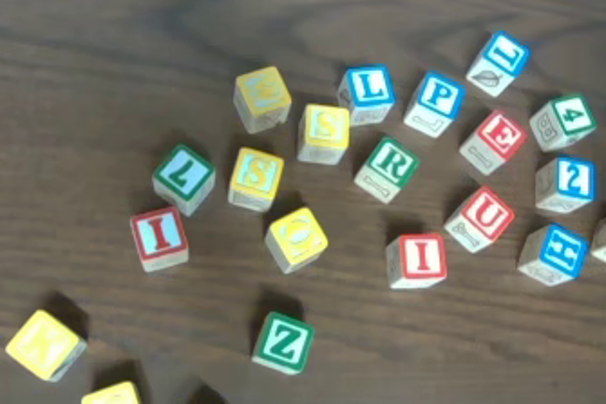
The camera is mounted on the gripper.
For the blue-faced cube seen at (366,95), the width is 3.8 centimetres.
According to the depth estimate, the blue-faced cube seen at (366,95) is 41.2 centimetres from the camera.
